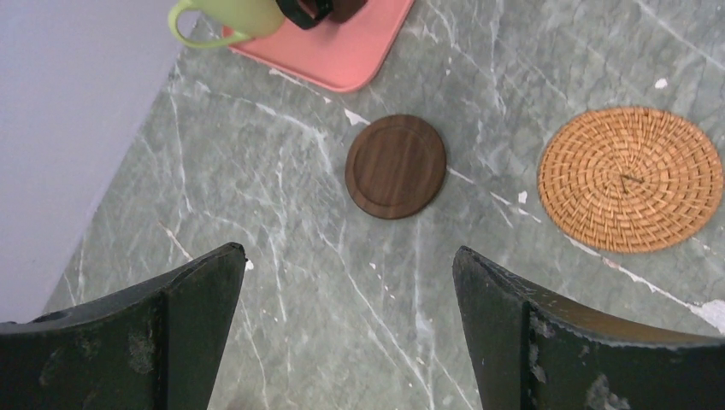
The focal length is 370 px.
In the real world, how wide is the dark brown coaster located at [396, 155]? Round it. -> 9 centimeters
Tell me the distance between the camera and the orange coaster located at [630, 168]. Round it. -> 24 centimeters
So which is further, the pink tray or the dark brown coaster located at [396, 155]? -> the pink tray
